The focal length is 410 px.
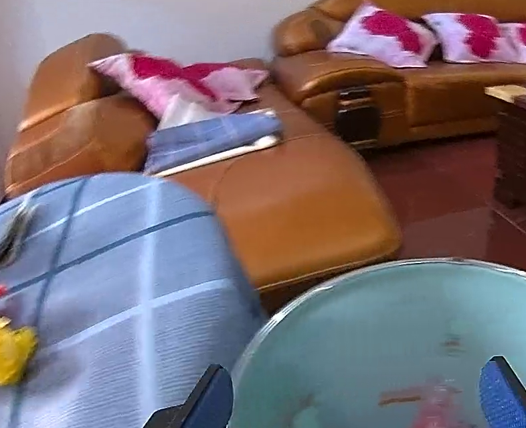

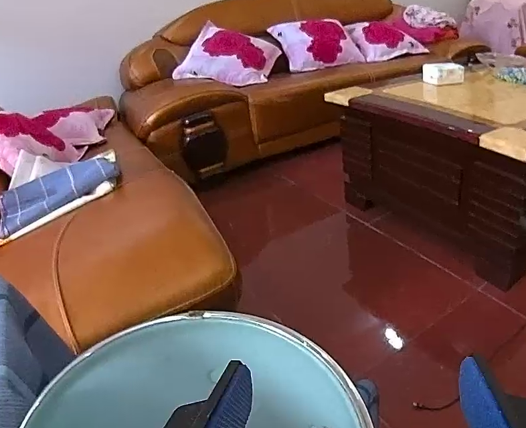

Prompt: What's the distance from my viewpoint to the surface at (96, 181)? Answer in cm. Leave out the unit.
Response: 106.2

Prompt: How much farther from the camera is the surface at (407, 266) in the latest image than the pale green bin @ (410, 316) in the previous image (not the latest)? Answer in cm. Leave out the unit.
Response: 92.7

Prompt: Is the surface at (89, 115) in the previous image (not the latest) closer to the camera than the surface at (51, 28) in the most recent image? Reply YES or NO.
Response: YES

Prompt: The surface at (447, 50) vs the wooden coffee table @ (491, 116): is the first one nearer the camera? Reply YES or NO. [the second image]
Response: NO

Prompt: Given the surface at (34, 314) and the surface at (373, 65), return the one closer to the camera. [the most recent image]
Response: surface at (34, 314)

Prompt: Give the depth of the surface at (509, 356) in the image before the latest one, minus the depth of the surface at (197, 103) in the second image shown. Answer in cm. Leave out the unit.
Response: -151.3

